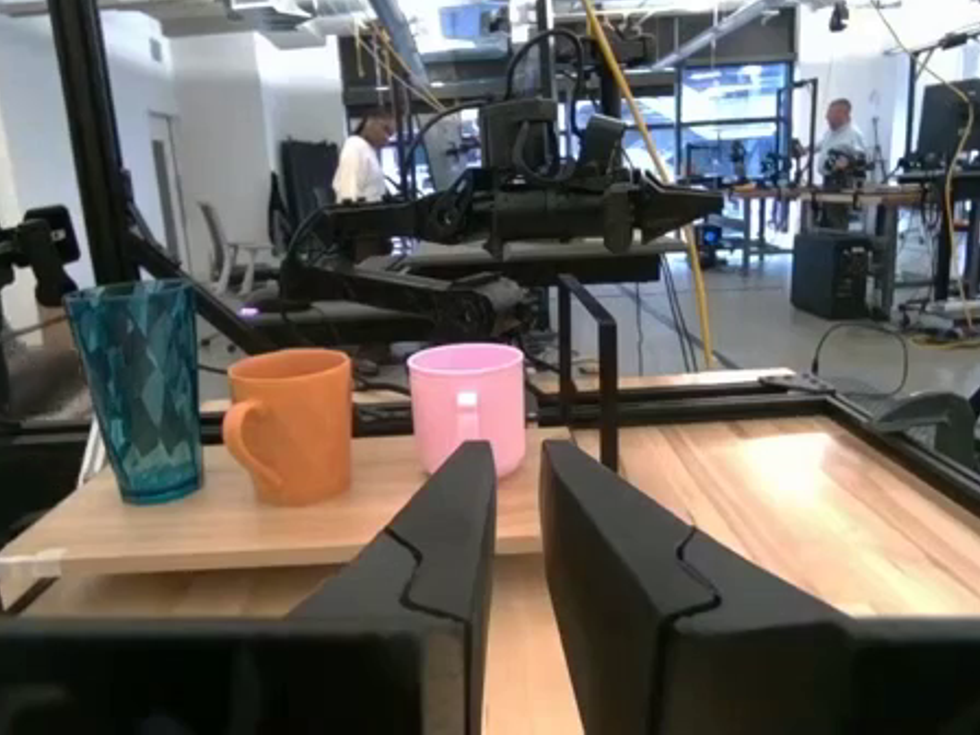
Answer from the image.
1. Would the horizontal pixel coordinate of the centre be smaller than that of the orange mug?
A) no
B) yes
A) no
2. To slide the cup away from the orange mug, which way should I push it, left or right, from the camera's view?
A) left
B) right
A) left
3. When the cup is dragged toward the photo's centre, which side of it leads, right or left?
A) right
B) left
A) right
